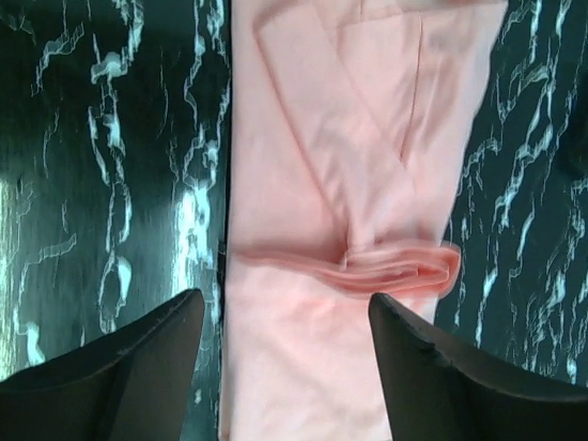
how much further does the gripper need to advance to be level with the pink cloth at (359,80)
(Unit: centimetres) Looking down the gripper's axis, the fingertips are behind the pink cloth at (359,80) by 21.9 cm.
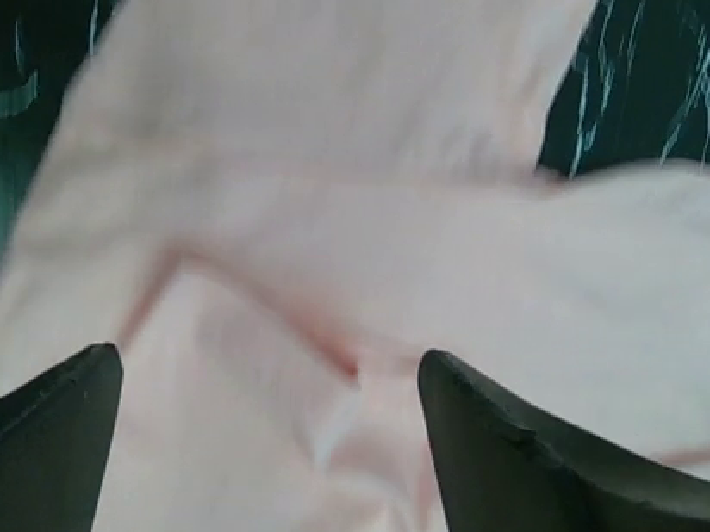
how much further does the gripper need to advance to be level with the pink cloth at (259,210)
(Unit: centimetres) Looking down the gripper's axis, the fingertips are behind the pink cloth at (259,210) by 13.4 cm.
